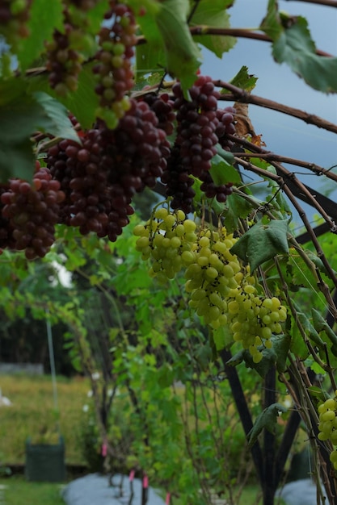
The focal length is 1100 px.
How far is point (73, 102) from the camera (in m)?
1.69
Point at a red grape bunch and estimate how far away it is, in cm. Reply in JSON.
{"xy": [64, 59], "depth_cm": 147.8}
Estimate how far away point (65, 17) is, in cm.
145.1
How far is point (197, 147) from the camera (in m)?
1.68
